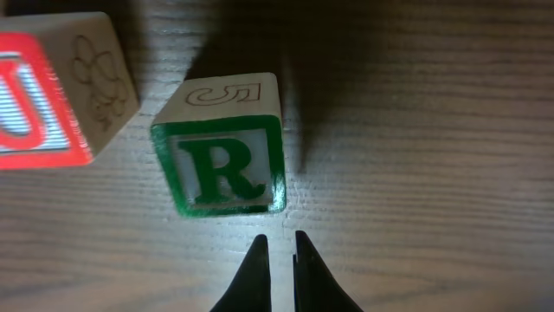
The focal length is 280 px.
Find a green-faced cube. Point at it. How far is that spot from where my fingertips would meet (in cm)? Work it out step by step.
Where the fingertips would meet: at (273, 257), depth ≈ 9.5 cm
Green-faced cube: at (216, 126), depth ≈ 6.1 cm
Ahead = object depth − fingertip depth = 6.1 − 9.5 = -3.4 cm
Right of the fingertips ≈ -1.2 cm
Down from the fingertips ≈ -4.1 cm
Straight-line distance = √(ahead² + right² + down²) = √((-3.4)² + (-1.2)² + (-4.1)²) = 5.5 cm
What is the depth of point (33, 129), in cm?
6.1
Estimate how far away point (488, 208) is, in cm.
11.8
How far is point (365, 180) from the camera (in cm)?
10.9
